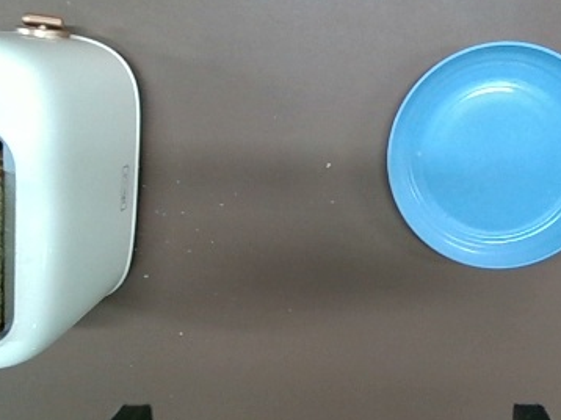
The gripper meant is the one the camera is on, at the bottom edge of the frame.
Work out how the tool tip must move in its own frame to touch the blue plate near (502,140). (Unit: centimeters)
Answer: right 12.3 centimeters, up 6.9 centimeters and forward 38.1 centimeters
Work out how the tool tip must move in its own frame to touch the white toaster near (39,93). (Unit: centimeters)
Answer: left 19.8 centimeters, up 10.1 centimeters and forward 22.0 centimeters
